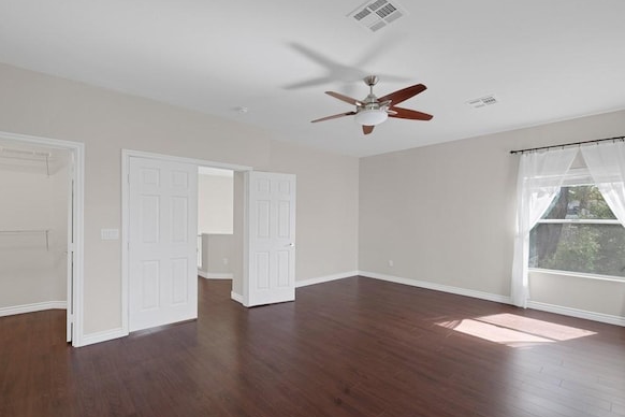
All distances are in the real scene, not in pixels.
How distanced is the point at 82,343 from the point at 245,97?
338cm

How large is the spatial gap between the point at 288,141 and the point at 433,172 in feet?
9.82

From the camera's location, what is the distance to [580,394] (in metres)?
2.42

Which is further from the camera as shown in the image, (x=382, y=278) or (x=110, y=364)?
(x=382, y=278)

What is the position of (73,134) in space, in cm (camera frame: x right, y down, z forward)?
(-264, -81, 316)

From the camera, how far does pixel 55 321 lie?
3.78 meters

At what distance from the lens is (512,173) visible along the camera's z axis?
4943 mm

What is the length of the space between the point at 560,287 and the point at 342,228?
3.98 m

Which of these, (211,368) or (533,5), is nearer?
(533,5)

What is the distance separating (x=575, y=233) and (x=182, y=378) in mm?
5588

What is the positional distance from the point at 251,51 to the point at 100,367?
10.9 feet

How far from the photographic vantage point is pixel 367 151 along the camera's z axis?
658cm

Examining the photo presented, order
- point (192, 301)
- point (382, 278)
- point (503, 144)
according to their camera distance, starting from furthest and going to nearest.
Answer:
point (382, 278) → point (503, 144) → point (192, 301)

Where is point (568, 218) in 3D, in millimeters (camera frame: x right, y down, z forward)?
(3905, 160, 4497)

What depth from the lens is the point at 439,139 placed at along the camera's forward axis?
18.3ft

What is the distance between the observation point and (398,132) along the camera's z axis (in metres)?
5.13

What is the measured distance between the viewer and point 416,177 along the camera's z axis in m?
6.19

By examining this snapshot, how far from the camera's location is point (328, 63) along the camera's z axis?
283 cm

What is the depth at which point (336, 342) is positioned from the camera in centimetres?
339

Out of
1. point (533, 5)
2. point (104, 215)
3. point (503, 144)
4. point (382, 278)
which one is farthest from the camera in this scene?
point (382, 278)

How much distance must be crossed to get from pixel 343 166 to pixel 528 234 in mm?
3831

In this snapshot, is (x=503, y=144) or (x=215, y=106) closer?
(x=215, y=106)

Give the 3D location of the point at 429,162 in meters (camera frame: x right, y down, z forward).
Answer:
(2.38, -0.93, 5.99)
